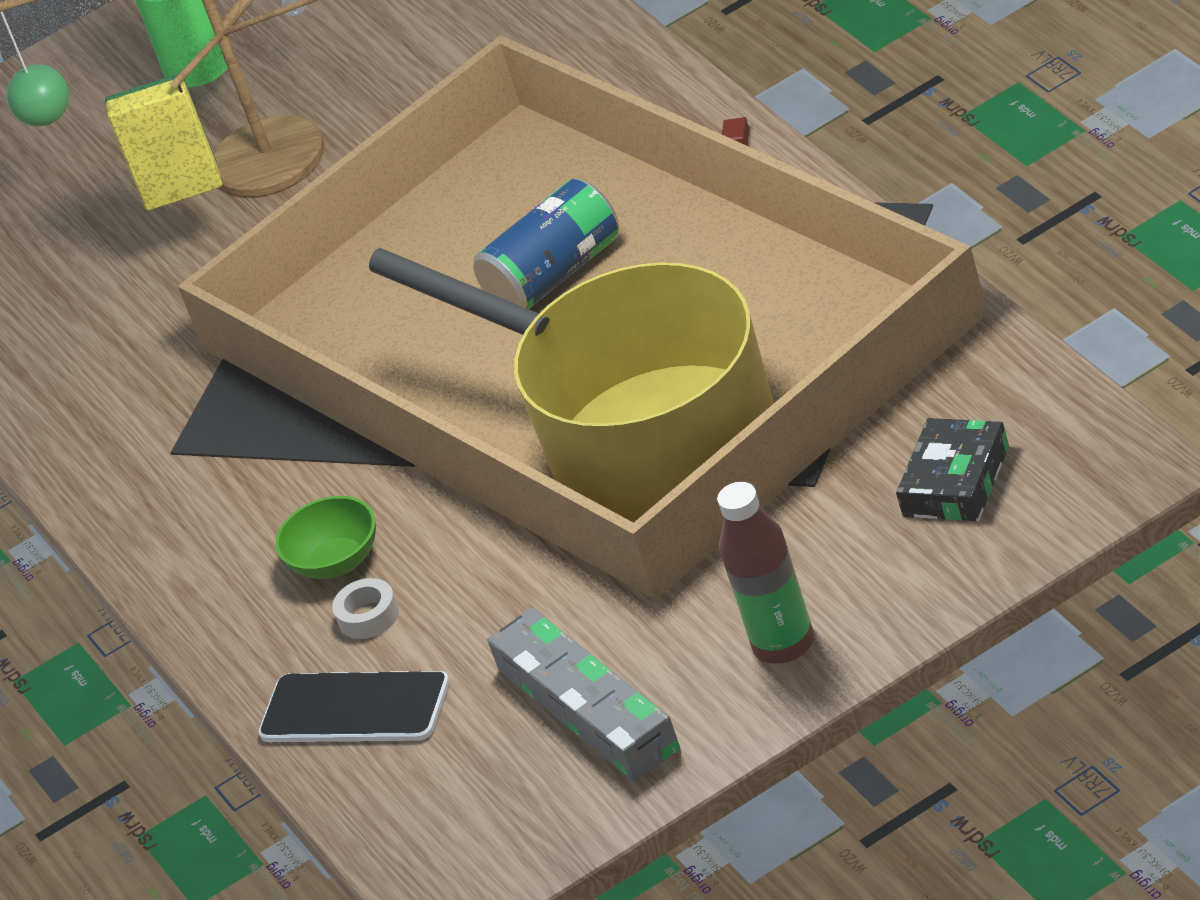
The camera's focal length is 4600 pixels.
Query: From this vantage point, how far off is the box at (584, 694)?
[A] 6.87 m
[B] 3.60 m
Result: B
Query: Give me the depth of the bowl at (327, 537).
[A] 3.86 m
[B] 7.53 m
Result: A
Query: Quick sanity check: the ball at (37, 95) more than 9.9 m out from the camera?
[A] No
[B] Yes
Result: A
Query: Depth reading at point (762, 423)?
[A] 3.72 m
[B] 1.86 m
[C] 0.93 m
Result: A
Query: What's the straight distance from point (376, 337) over to the bottle at (762, 577)?
[A] 0.91 m
[B] 0.62 m
[C] 0.42 m
Result: B
Query: Which is closer to where the photo was taken from, the bottle at (762, 577) or point (209, 2)?
[A] the bottle at (762, 577)
[B] point (209, 2)
Result: A
Query: Does point (85, 348) sit beyond the 7 m mark from the camera?
[A] No
[B] Yes
Result: A
